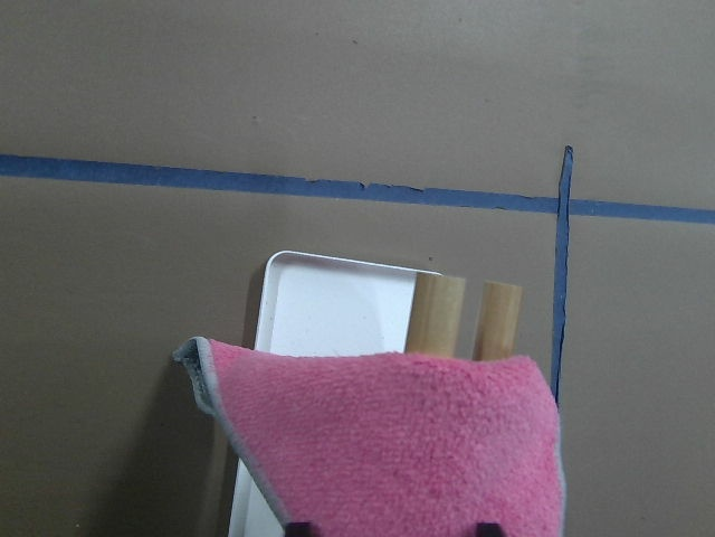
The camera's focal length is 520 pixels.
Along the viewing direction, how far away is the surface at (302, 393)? 16.3 cm
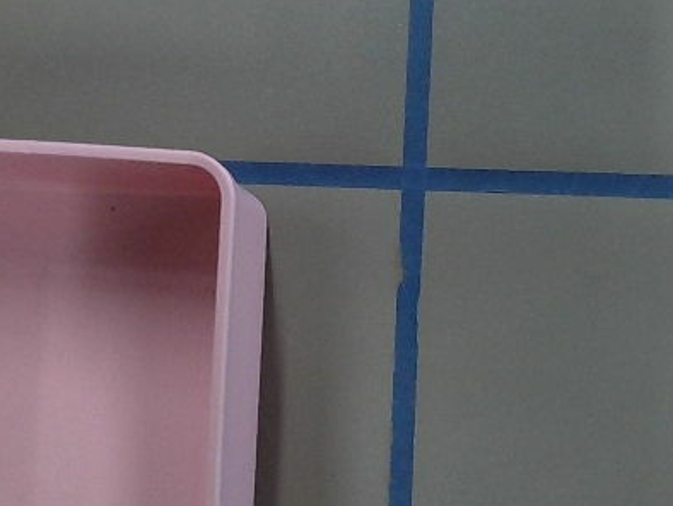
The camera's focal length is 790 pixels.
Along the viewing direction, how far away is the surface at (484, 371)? 34.2 cm
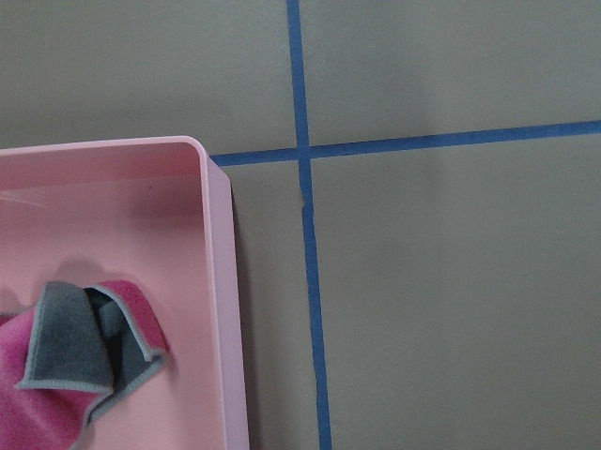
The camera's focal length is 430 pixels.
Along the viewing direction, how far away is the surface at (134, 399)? 36.8 cm
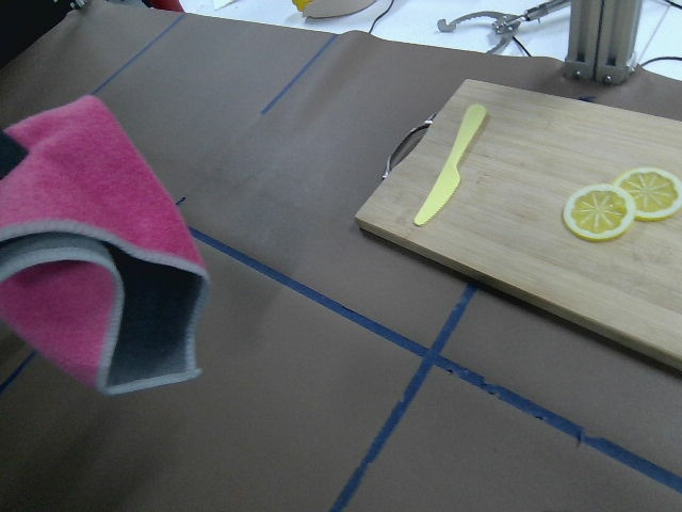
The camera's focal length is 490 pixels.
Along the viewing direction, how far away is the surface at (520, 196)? 47.9 cm
